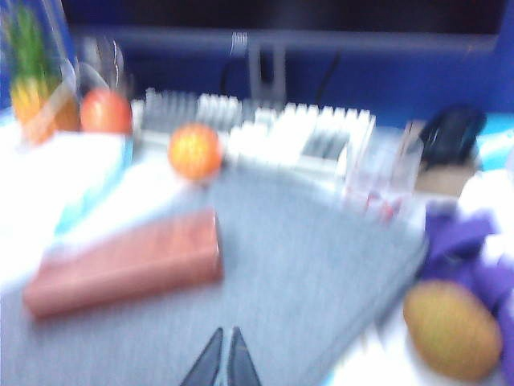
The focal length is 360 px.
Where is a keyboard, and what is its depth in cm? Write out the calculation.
Position in the image: (300, 137)
Edges: (141, 122), (364, 145)
Apparent span = √((364 − 141)² + (145 − 122)²) = 224 px
True span ≈ 36.8 cm
Depth = focal length × true span / apparent span = 360 × 36.8 / 224 = 59.1 cm
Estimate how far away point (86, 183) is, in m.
0.47
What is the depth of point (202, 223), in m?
0.33
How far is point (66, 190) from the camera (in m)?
0.44
